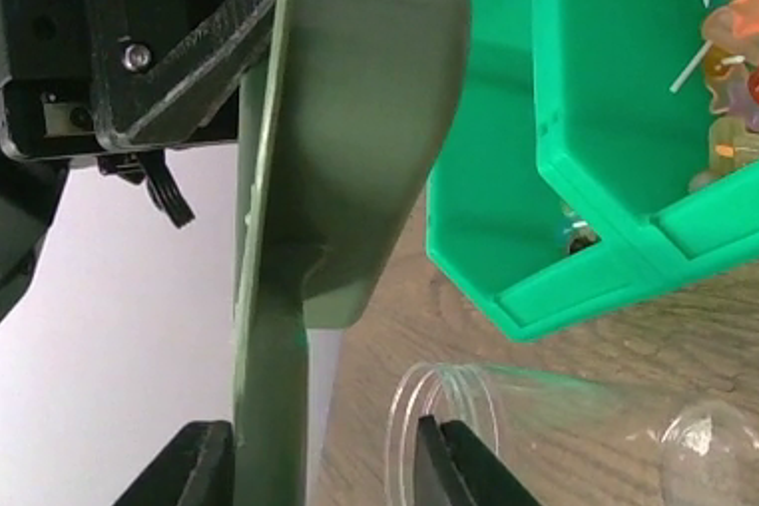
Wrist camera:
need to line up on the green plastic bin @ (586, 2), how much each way Right 10.6 centimetres and up 0.5 centimetres
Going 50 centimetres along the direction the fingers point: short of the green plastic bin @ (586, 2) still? No
